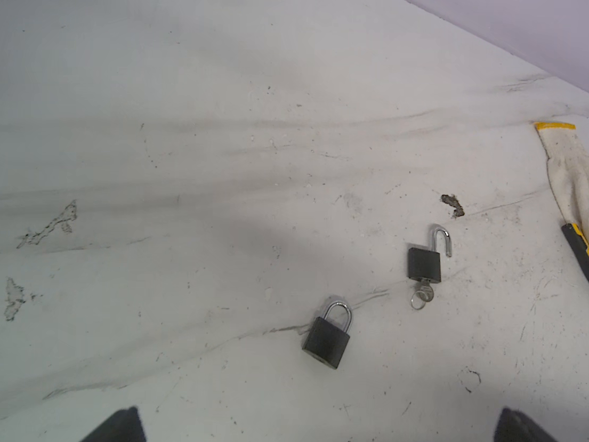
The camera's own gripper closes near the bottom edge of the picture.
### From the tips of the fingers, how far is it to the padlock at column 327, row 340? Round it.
~8 in

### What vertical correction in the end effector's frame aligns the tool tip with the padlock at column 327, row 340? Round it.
down: 5 in

